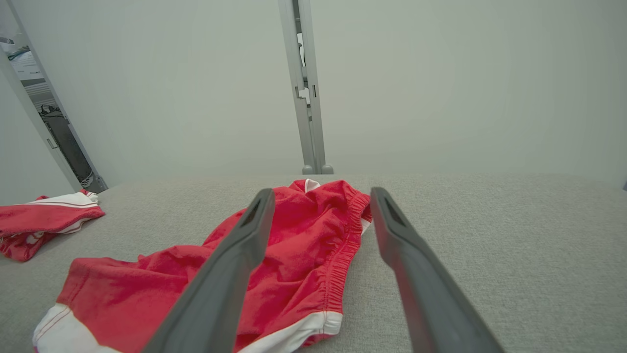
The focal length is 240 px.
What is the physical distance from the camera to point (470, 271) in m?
0.240

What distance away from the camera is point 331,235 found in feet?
0.803

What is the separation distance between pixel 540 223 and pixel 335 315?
28.7cm

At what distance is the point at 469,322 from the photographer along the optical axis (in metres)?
0.057

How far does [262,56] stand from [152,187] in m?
0.468

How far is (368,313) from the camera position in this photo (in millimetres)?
215

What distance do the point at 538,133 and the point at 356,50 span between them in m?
0.554

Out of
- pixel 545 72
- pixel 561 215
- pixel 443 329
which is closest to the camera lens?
pixel 443 329

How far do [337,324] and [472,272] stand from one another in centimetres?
15.1

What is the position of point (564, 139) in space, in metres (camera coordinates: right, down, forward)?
(0.699, -0.101, 0.647)

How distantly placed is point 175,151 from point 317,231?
895 millimetres

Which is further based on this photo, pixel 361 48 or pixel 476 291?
pixel 361 48

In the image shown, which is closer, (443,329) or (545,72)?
(443,329)

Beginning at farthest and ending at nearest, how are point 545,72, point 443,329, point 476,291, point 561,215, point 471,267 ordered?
1. point 545,72
2. point 561,215
3. point 471,267
4. point 476,291
5. point 443,329

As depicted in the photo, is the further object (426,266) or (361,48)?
(361,48)

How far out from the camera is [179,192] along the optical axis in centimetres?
48.0

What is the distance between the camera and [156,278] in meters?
0.243

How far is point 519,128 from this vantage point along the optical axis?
25.94 inches

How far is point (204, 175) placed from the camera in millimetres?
946

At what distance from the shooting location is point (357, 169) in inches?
32.21

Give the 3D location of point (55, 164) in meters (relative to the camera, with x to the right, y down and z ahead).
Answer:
(-0.870, -0.037, 0.776)

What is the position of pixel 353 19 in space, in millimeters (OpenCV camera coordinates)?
(104, -409, 624)

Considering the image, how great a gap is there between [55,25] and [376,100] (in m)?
1.135
